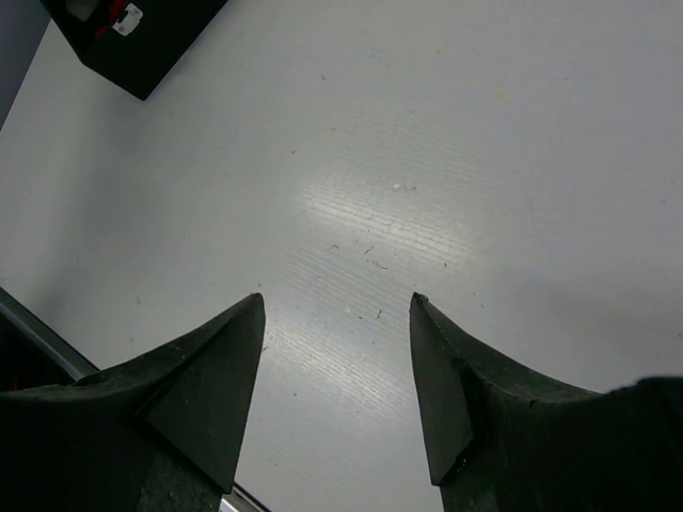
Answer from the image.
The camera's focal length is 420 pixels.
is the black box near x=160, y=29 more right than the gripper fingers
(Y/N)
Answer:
N.
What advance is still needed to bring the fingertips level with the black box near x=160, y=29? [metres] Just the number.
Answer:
0.378
